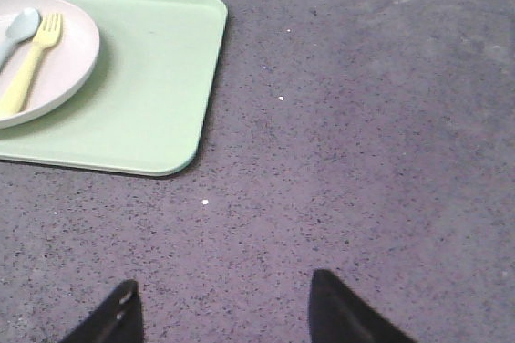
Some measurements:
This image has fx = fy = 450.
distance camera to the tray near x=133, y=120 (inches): 17.0
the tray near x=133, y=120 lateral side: left
